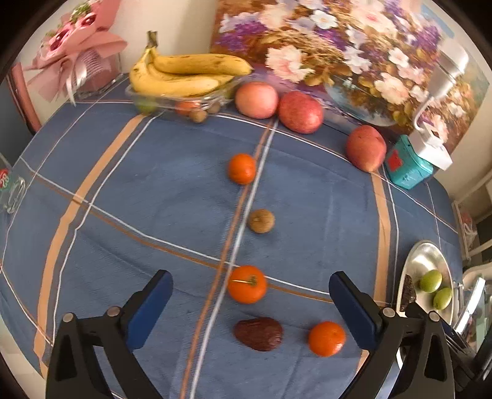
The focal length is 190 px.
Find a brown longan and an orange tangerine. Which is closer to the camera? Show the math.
Brown longan: pixel (261, 220), depth ~ 19.4 cm
Orange tangerine: pixel (247, 284), depth ~ 15.6 cm
Compare the depths: 15.6 < 19.4
Closer to the camera: orange tangerine
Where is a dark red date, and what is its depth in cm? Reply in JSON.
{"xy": [259, 334], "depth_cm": 14.3}
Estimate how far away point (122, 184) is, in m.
0.203
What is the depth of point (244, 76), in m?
0.273
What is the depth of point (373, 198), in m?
0.253
